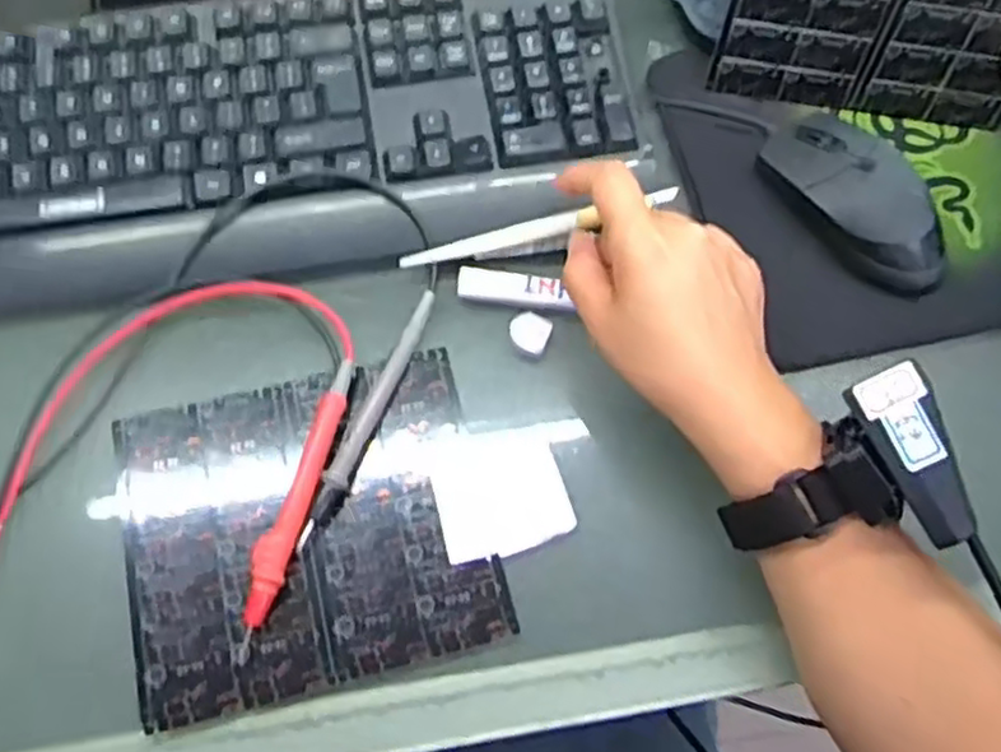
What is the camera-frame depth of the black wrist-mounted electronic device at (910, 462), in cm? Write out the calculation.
Edges: (878, 373), (963, 542)
Physical size across the view: about 7.4 cm
Size in pixels = sqrt((963 - 878)^2 + (542 - 373)^2) = 189 px
Focal length: about 880 px
Distance = focal length * physical size / size in pixels = 880 * 7.4 / 189 = 34.5 cm
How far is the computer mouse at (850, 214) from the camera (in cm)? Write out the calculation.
Edges: (790, 119), (937, 285)
Physical size across the view: about 11.9 cm
Size in pixels = sqrt((937 - 790)^2 + (285 - 119)^2) = 222 px
Distance = focal length * physical size / size in pixels = 880 * 11.9 / 222 = 47.2 cm
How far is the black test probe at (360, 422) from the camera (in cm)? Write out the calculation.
Edges: (425, 290), (304, 545)
Physical size across the view: about 13.9 cm
Size in pixels = sqrt((425 - 304)^2 + (545 - 290)^2) = 282 px
Distance = focal length * physical size / size in pixels = 880 * 13.9 / 282 = 43.4 cm
